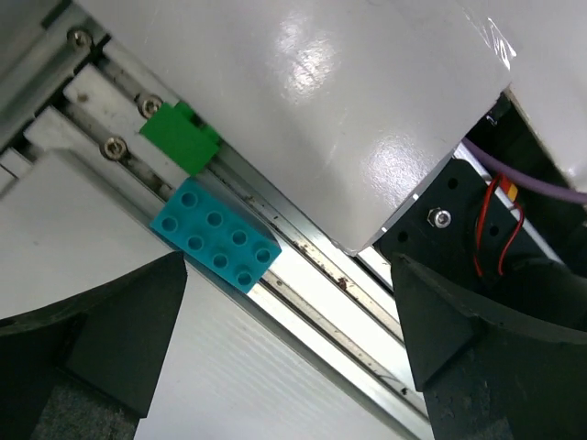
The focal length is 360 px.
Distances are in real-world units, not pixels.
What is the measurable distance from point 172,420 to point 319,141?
0.575 ft

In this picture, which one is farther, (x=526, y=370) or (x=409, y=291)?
(x=409, y=291)

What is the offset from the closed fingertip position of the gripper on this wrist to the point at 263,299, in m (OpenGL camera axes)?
(-0.017, -0.031, -0.072)

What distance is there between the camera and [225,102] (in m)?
0.171

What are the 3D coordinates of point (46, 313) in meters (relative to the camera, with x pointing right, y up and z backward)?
(-0.061, -0.023, -0.085)

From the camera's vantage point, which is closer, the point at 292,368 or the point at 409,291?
the point at 409,291

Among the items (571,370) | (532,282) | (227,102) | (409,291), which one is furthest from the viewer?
(532,282)

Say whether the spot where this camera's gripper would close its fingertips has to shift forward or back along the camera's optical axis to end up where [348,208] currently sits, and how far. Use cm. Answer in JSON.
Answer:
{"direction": "forward", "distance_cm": 3.9}

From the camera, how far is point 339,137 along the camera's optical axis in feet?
0.596

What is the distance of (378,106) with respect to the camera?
7.19 inches

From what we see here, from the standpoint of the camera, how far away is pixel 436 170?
0.195 m

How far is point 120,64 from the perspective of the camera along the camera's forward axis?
18.4 cm

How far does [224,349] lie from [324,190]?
10.5 centimetres

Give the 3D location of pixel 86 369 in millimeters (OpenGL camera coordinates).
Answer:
(-50, -36, -84)

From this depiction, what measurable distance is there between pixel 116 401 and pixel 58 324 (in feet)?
0.110

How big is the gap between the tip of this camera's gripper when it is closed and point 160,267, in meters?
0.049

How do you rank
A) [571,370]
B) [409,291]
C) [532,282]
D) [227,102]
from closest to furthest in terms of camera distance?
1. [571,370]
2. [409,291]
3. [227,102]
4. [532,282]

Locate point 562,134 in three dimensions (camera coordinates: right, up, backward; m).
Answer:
(0.158, 0.050, -0.216)

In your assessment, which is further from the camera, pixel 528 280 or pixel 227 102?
pixel 528 280

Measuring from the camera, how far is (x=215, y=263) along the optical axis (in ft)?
0.621

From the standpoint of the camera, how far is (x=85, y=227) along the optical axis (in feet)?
0.584

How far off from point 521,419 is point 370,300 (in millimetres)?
172

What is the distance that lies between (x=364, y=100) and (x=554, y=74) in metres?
0.120

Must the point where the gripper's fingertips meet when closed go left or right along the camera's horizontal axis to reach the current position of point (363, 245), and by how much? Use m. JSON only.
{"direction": "right", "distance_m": 0.039}

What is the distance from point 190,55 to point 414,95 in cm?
11.2

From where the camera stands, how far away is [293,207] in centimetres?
21.3

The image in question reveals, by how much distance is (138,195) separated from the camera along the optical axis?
0.646 feet
